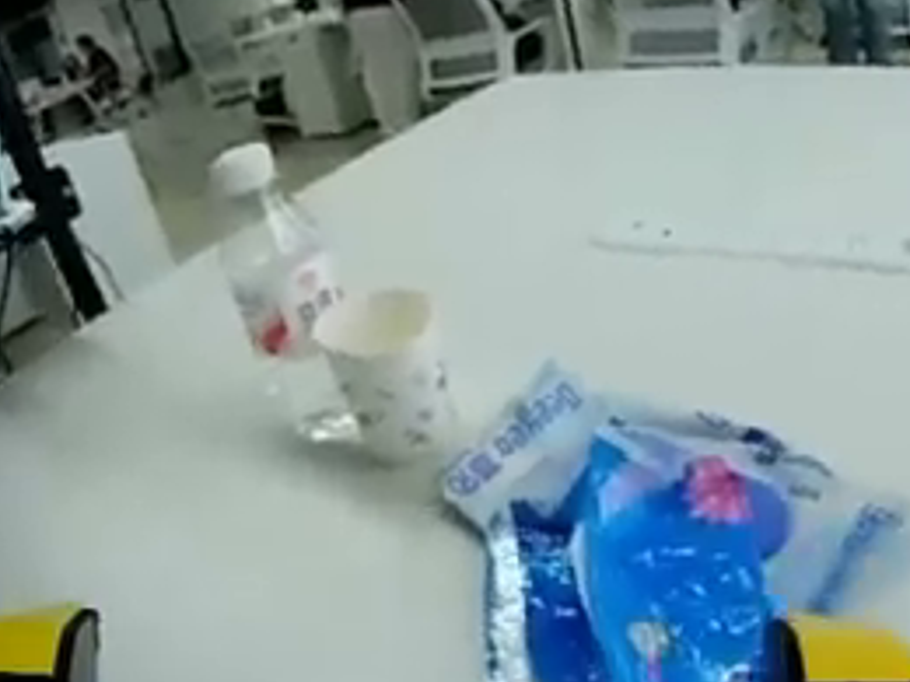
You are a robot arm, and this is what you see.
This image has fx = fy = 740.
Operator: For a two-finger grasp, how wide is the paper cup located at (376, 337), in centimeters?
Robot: roughly 5.2 centimeters
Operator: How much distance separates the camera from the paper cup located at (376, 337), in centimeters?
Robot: Maybe 39.1 centimeters.
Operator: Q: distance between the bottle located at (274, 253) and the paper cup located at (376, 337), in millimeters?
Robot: ~71 millimeters
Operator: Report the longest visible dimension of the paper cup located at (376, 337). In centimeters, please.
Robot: Roughly 9.3 centimeters.
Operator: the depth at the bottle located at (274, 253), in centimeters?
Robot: About 39.1 centimeters from the camera.
